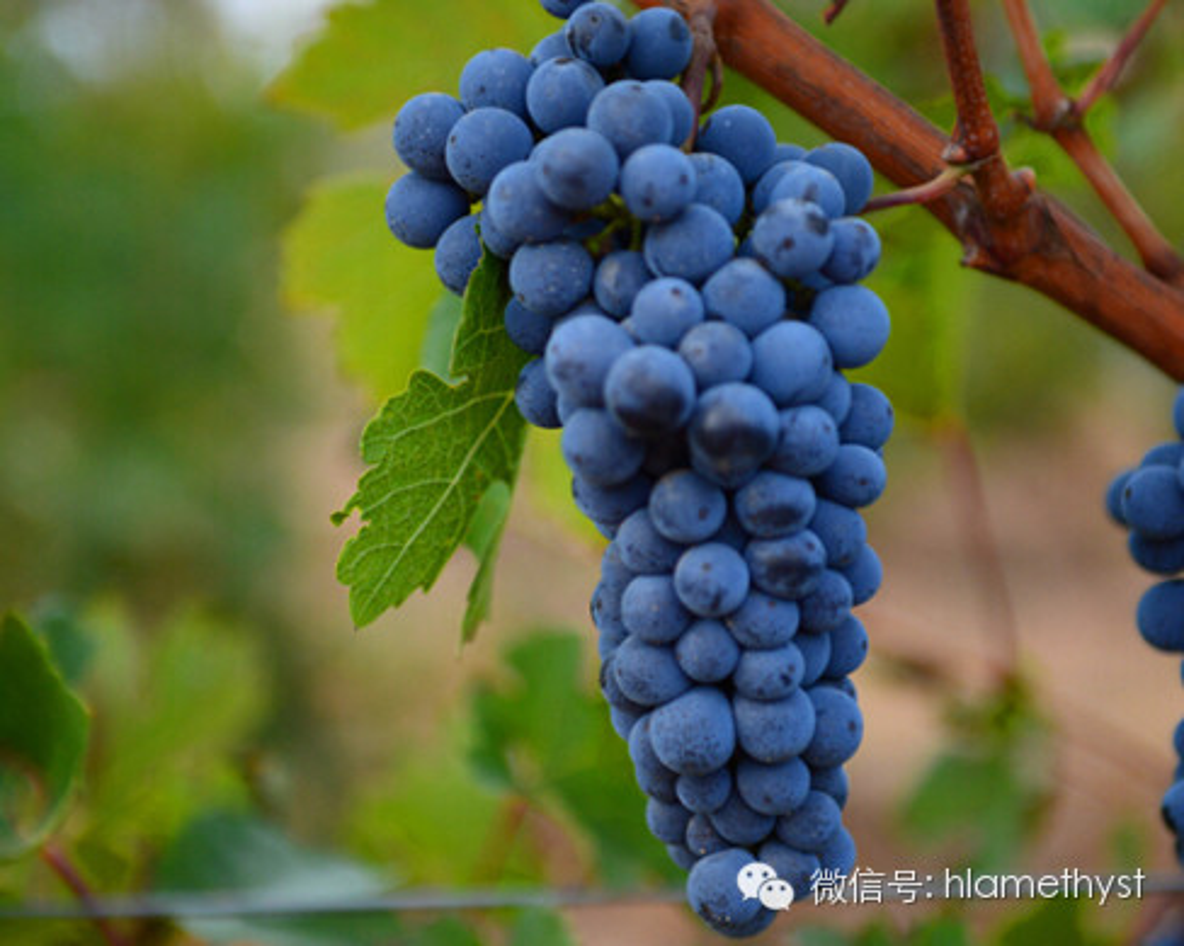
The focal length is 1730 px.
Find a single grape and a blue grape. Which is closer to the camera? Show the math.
Single grape: at (425, 132), depth ~ 27.2 cm
Blue grape: at (733, 432), depth ~ 24.0 cm
Comparison: 24.0 < 27.2
Closer: blue grape
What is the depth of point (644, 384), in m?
0.239
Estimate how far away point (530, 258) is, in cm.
25.6
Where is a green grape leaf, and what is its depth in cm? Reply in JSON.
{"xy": [437, 464], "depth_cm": 28.4}
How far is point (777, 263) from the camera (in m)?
0.250
